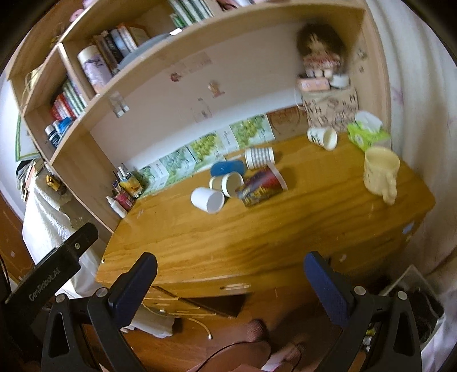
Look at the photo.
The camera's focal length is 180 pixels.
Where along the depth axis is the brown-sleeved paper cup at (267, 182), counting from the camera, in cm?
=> The depth is 40.0 cm.
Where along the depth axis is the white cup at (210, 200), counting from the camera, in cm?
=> The depth is 46.3 cm.
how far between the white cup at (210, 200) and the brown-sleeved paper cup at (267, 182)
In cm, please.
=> ~15.7 cm
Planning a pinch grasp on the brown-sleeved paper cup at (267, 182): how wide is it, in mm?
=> About 65 mm across.
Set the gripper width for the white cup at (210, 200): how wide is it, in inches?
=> It measures about 2.4 in.
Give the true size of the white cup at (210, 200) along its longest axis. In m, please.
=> 0.100 m.
